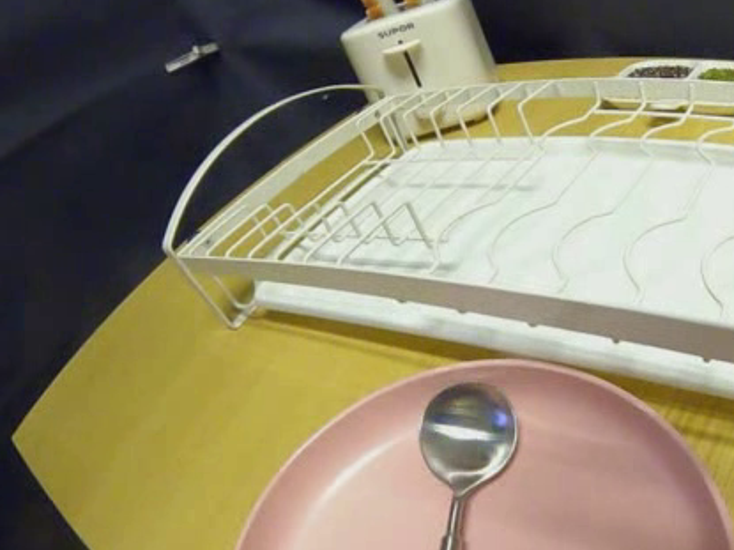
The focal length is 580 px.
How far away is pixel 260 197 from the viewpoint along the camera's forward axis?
437 mm

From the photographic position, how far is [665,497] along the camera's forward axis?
16.4 cm

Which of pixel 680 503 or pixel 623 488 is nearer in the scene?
pixel 680 503

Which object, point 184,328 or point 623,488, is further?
point 184,328

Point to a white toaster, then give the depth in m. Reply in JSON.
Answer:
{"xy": [418, 41], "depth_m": 0.511}

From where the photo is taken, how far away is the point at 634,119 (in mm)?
472

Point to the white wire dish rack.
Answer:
[565,234]

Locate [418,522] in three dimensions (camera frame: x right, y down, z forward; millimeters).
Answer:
(16, 112, 212)

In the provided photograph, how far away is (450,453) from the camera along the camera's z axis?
223 millimetres

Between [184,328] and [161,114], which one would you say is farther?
[161,114]

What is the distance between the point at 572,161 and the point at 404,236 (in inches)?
5.52

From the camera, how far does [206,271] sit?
0.39m

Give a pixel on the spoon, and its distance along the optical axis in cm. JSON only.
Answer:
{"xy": [455, 508], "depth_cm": 20.6}

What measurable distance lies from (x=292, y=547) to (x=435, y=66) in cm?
48.5

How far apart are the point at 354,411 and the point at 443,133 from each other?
407 millimetres

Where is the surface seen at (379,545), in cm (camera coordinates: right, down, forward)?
(-0.1, 12.2, 21.1)

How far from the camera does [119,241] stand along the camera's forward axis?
0.92m

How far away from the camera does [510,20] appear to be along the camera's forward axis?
771 millimetres

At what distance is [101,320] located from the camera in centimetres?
90.2

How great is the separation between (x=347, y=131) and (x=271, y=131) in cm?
66.3
